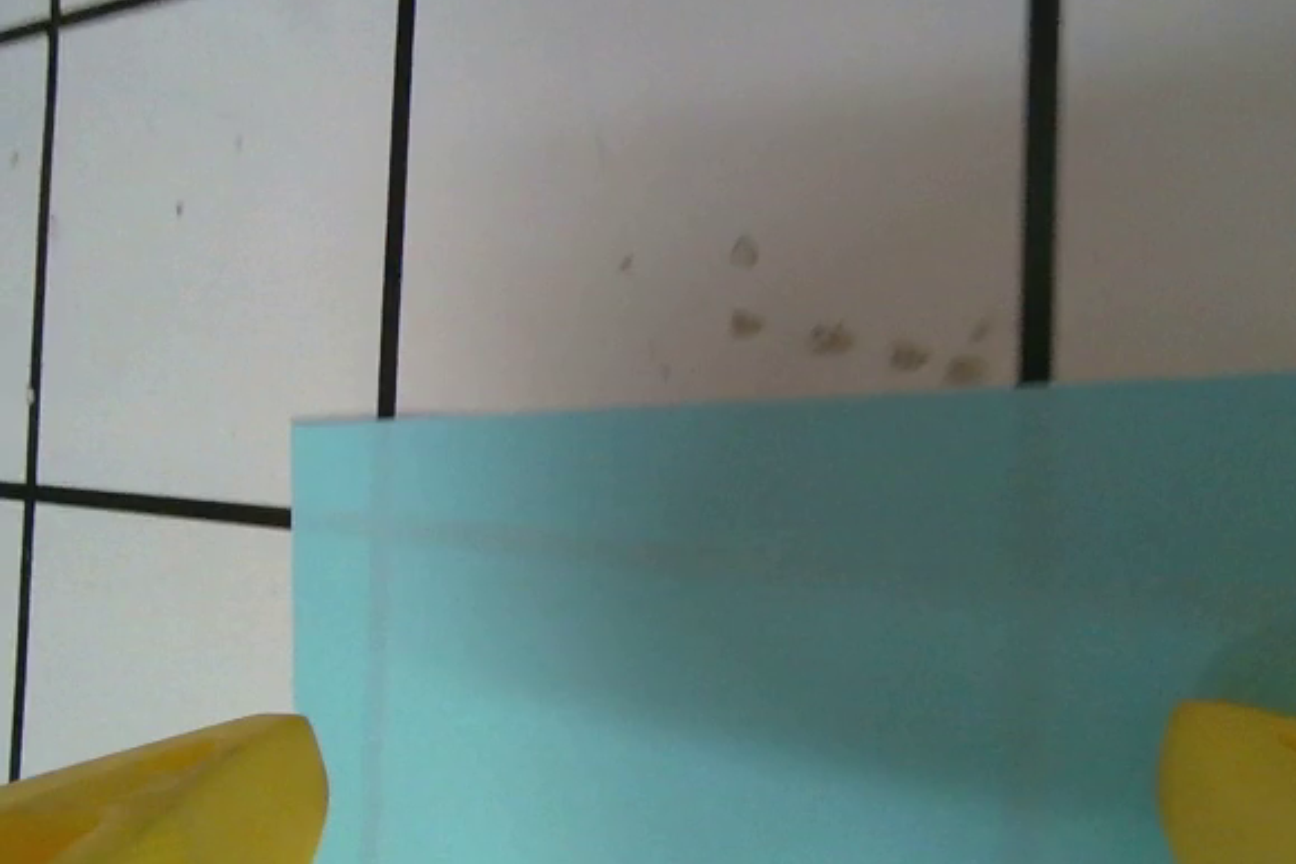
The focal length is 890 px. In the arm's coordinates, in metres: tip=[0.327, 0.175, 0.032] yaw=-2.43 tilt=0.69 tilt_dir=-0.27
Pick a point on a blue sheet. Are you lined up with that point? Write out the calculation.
Blue sheet: pixel (773, 679)
Going straight down, the gripper lands at: (805, 713)
Gap right in the image ≈ -0.005 m
Gap up in the image ≈ 0.004 m
Image right, in the arm's axes = (cos(yaw), sin(yaw)) = (cos(-2.43), sin(-2.43)) = (-0.757, -0.653)
Image up, in the arm's axes = (-sin(yaw), cos(yaw)) = (0.653, -0.757)
Move = gap right × image right + gap up × image up = -0.005 × (-0.757, -0.653) + 0.004 × (0.653, -0.757) = (0.006, 0.000) m
Target = tip + move = (0.327, 0.175) + (0.006, 0.000) = (0.333, 0.175) m
Length of the move = √(0.006² + 0.000²) = 0.006 m
Lined up (within 0.02 m)? 0.006 < 0.02, so yes
